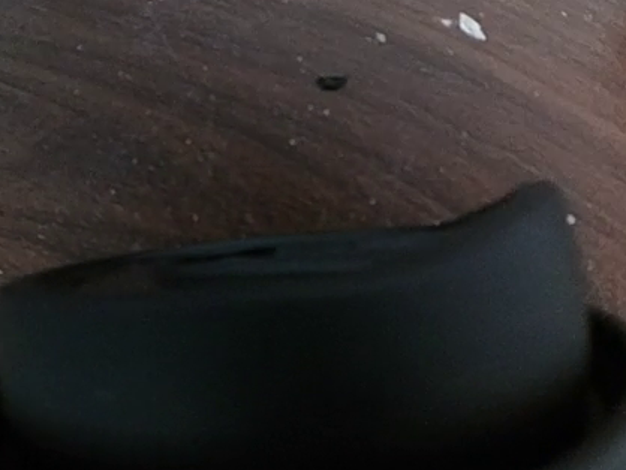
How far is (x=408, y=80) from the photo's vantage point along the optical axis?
0.116 metres

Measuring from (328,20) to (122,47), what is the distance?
0.166 ft

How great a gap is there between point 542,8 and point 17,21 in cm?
14.1

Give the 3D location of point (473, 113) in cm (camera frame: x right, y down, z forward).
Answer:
(3.9, -3.0, 11.6)

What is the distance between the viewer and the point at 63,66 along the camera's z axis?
0.112 m

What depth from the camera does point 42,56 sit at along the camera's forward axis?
0.367ft

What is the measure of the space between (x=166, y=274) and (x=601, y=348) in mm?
106

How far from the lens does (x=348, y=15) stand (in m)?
0.117

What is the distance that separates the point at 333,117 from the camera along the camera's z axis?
0.374 ft

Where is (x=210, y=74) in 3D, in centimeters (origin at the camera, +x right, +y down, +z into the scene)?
(-2.4, -3.8, 11.4)

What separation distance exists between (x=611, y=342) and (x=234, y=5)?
12.7cm

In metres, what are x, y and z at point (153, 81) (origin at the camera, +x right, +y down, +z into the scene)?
(-0.038, -0.037, 0.113)

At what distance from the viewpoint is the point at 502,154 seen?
115mm

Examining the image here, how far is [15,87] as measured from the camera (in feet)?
0.364

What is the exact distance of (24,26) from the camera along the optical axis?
0.113 m

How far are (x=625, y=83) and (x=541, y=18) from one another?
0.098ft

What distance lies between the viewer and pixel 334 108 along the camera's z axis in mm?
114
